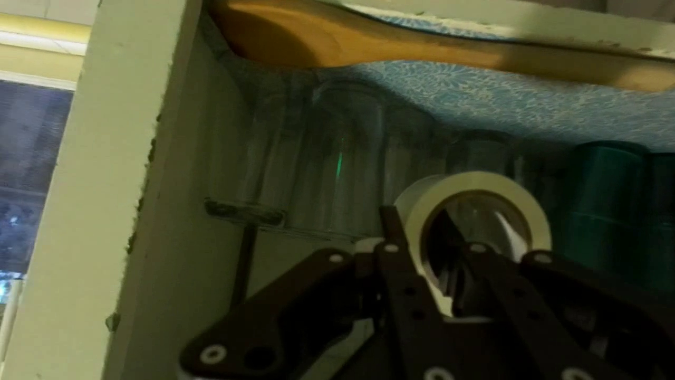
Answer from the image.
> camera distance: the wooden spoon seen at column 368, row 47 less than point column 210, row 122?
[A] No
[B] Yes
[B] Yes
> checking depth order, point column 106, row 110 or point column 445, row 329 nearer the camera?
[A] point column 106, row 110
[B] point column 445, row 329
[B] point column 445, row 329
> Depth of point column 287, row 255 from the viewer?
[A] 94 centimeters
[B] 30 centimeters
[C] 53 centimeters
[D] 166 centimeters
[C] 53 centimeters
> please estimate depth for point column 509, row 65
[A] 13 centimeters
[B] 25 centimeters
[B] 25 centimeters
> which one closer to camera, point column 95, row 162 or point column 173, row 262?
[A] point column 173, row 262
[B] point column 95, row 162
[B] point column 95, row 162
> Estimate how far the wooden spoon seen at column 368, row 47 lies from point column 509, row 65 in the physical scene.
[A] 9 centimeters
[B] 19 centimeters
[A] 9 centimeters
